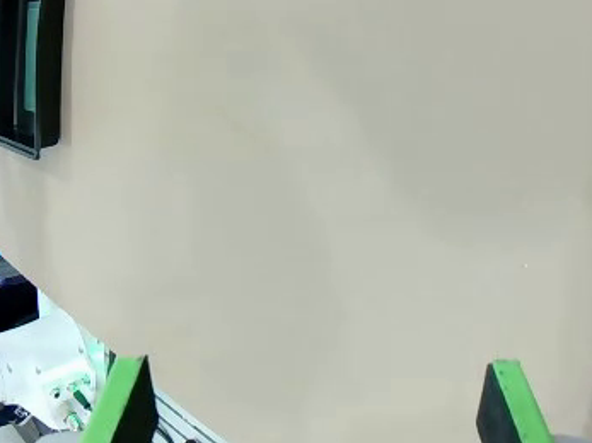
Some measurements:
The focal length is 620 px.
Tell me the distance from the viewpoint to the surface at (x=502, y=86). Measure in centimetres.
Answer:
26.4 centimetres, roughly.
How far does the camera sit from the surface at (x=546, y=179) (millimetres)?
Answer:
Estimated at 256 millimetres.
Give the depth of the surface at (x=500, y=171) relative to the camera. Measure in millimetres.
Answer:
The surface at (x=500, y=171) sits about 271 millimetres away.
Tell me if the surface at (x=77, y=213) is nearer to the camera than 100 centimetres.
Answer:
Yep.
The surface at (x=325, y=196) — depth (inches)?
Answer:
Looks like 13.7 inches.
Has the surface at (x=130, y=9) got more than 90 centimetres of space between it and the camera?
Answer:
Nope.
